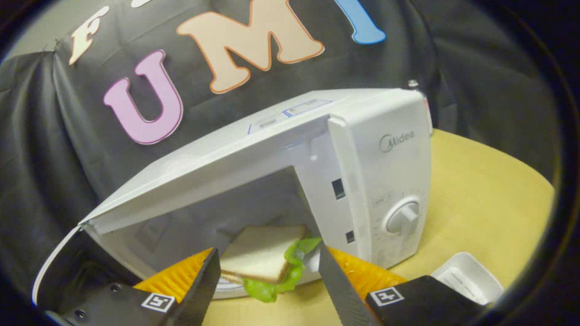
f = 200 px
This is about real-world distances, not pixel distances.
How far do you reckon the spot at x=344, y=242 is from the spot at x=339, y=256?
10.5 cm

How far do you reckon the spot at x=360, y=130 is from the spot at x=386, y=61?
61.9 cm

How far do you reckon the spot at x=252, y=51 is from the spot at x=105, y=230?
56.8 cm

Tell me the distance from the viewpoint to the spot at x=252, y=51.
45.8 cm

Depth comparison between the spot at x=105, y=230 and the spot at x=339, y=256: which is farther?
the spot at x=105, y=230

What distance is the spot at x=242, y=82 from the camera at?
49.1 cm

